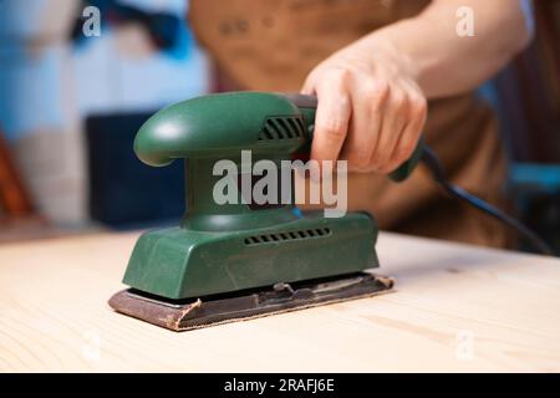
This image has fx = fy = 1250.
In camera coordinates, the sander handle has a depth of 860 mm.
The length of the sanding pad is about 182 mm.
The camera is separated from the sanding pad by 819 mm.
The direct distance between the sanding pad at <248, 302> and the sander handle at <310, 121> works out to 135 mm.
